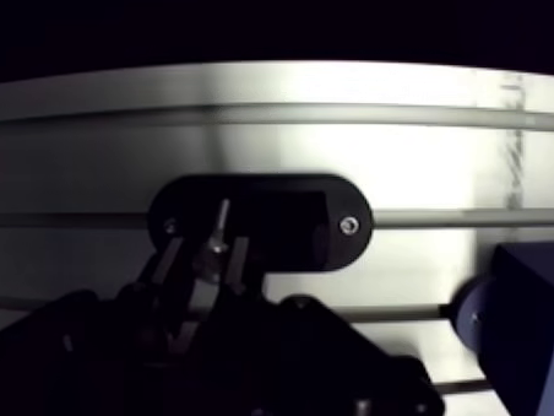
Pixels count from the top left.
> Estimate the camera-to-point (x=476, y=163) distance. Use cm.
~21.2 centimeters
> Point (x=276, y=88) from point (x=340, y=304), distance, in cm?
~10.9 centimeters
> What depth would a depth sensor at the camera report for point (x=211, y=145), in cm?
~21.5 centimeters
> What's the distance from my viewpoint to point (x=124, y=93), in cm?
~21.0 centimeters
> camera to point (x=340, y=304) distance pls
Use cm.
~22.9 centimeters
